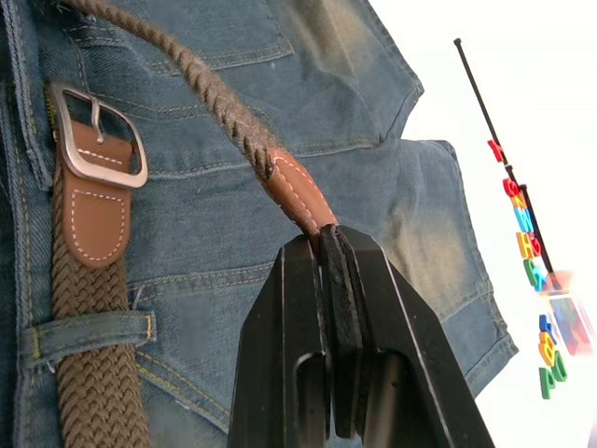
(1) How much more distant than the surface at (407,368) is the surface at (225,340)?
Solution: 15.3 centimetres
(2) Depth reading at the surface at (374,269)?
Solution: 7.3 centimetres
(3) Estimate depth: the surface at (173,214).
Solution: 20.7 centimetres
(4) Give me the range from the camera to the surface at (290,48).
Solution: 32.6 centimetres
